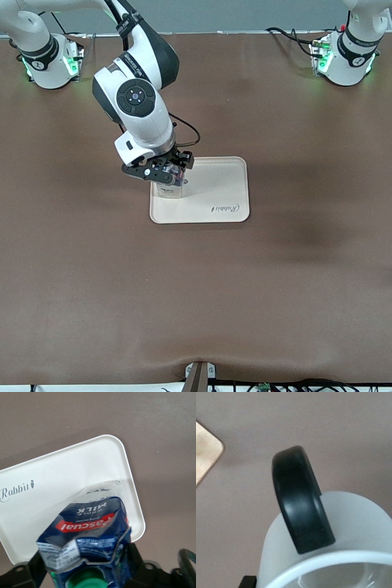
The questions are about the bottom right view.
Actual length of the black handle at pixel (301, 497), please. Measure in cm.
around 4.4 centimeters
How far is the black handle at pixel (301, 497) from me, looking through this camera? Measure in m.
around 0.113 meters
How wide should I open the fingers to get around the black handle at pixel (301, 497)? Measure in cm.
around 1.7 centimeters
